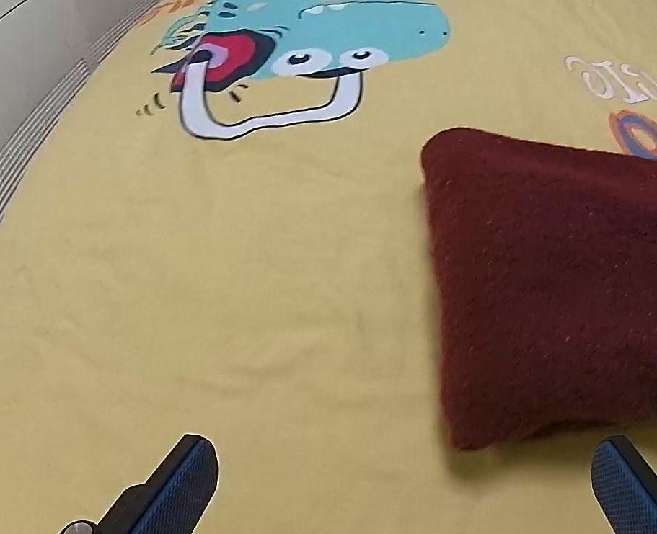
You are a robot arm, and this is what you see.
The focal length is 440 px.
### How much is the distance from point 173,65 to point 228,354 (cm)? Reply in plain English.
Point 173,65 and point 228,354 sit about 57.3 centimeters from each other.

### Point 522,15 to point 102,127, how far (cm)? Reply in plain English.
The estimated distance from point 102,127 to point 522,15 is 72.1 centimeters.

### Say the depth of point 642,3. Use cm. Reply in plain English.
Relative to the camera, point 642,3 sits at a depth of 71.8 centimeters.

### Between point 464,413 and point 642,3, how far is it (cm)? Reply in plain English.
The vector from point 642,3 to point 464,413 has a length of 109.6 centimeters.

